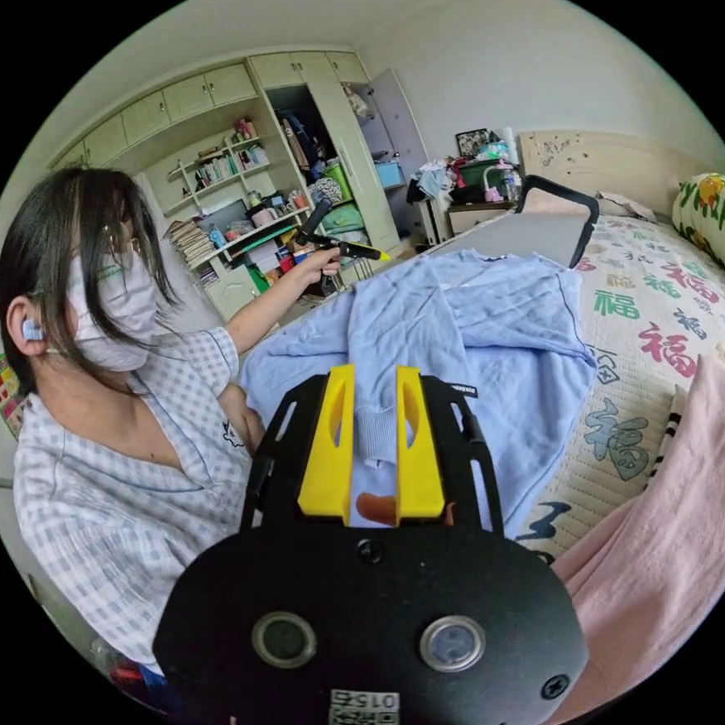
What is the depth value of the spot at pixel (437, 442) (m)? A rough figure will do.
0.07
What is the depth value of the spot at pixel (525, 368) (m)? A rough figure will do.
0.27
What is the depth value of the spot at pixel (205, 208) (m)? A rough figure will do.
2.02
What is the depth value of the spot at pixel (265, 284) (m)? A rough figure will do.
2.40
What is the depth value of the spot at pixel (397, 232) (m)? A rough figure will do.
3.09
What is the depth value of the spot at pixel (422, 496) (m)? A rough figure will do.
0.06
